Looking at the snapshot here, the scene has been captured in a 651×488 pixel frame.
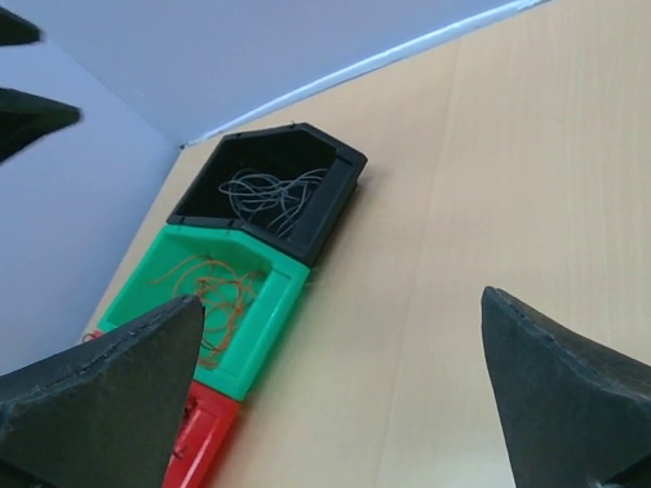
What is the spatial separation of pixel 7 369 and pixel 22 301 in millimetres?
88

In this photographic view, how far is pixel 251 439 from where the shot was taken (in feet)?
1.31

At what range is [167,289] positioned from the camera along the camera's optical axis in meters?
0.52

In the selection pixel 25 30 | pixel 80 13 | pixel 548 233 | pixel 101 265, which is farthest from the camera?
pixel 101 265

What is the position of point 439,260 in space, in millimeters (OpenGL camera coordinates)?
(87, -12, -383)

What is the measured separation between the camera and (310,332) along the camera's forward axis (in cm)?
42.6

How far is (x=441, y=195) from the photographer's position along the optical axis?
0.42m

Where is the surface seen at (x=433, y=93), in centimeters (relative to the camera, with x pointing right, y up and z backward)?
(10.9, 15.2, -50.9)

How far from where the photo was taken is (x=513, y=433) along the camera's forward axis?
11.6cm

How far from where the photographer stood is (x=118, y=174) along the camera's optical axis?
0.82 meters

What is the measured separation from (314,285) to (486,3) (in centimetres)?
36.1

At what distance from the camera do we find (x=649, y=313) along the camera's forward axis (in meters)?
0.27

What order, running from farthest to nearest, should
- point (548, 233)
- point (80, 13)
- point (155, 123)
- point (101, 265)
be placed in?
point (155, 123) → point (101, 265) → point (80, 13) → point (548, 233)

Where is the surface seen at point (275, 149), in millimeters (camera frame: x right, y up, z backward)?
(-50, 97, -525)

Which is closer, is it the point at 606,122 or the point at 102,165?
the point at 606,122

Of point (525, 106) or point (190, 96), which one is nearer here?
point (525, 106)

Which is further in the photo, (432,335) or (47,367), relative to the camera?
(432,335)

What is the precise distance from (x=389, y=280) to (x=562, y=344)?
307mm

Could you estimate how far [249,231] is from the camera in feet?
1.42

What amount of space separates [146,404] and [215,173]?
461mm

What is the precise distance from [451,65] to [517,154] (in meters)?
0.17

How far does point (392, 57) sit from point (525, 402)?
0.58 m

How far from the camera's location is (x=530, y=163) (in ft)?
1.25
